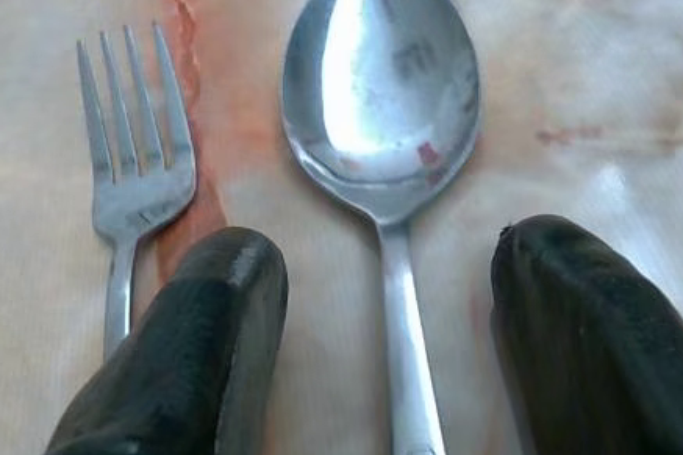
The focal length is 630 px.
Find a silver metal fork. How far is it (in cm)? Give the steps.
Position in the image: (125, 185)
Opposite edges: (94, 194), (194, 185)
Size in pixels = √((194 - 94)² + (194 - 185)²) = 100 px
Physical size ≈ 2.2 cm
Depth = focal length × physical size / size in pixels = 630 × 2.2 / 100 = 13.9 cm
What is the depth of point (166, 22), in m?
0.167
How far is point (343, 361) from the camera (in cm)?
10.3
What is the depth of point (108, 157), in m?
0.138
